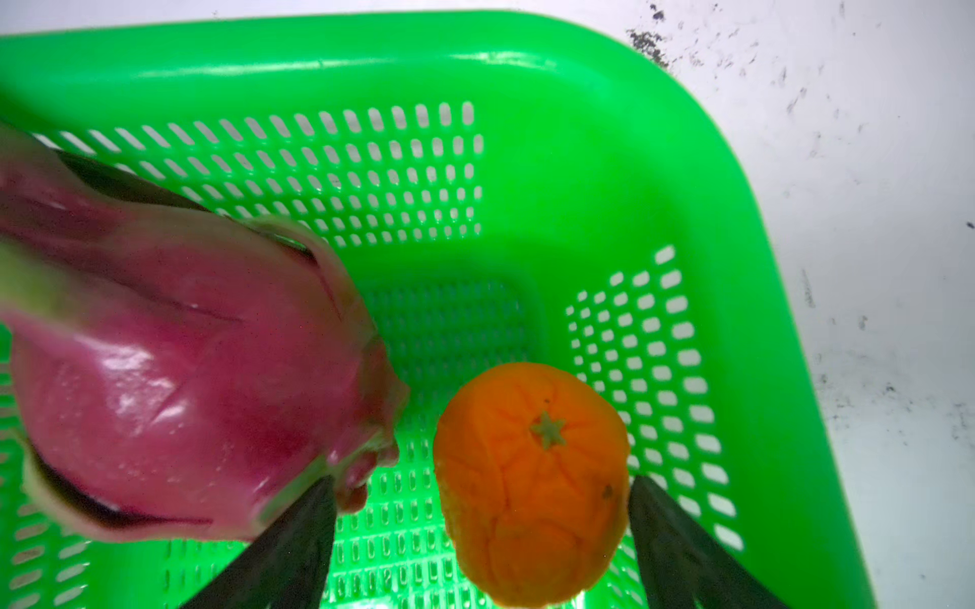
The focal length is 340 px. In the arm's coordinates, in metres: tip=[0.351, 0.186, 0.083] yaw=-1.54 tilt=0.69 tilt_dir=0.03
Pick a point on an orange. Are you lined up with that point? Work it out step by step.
Orange: pixel (529, 442)
Where the gripper would land if lowered straight down: (487, 493)
Offset right in the image ~ 0.012 m
Offset up in the image ~ 0.013 m
Image right, in the arm's axes = (cos(yaw), sin(yaw)) = (cos(-1.54), sin(-1.54)) = (0.031, -1.000)
Image up, in the arm's axes = (-sin(yaw), cos(yaw)) = (1.000, 0.031)
Move = offset right * image right + offset up * image up = 0.012 * (0.031, -1.000) + 0.013 * (1.000, 0.031) = (0.013, -0.012) m
Goal = tip + move = (0.351, 0.186) + (0.013, -0.012) = (0.364, 0.174) m
Length of the move = sqrt(0.013**2 + (-0.012)**2) = 0.018 m
Lined up (within 0.02 m)? 0.018 < 0.02, so yes
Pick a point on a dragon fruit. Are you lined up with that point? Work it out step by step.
Dragon fruit: pixel (208, 385)
Where the gripper would land if lowered straight down: (487, 493)
Offset right in the image ~ -0.068 m
Offset up in the image ~ 0.026 m
Image right, in the arm's axes = (cos(yaw), sin(yaw)) = (cos(-1.54), sin(-1.54)) = (0.031, -1.000)
Image up, in the arm's axes = (-sin(yaw), cos(yaw)) = (1.000, 0.031)
Move = offset right * image right + offset up * image up = -0.068 * (0.031, -1.000) + 0.026 * (1.000, 0.031) = (0.024, 0.069) m
Goal = tip + move = (0.351, 0.186) + (0.024, 0.069) = (0.375, 0.255) m
Length of the move = sqrt(0.024**2 + 0.069**2) = 0.073 m
Lined up (within 0.02 m)? 0.073 >= 0.02, so no
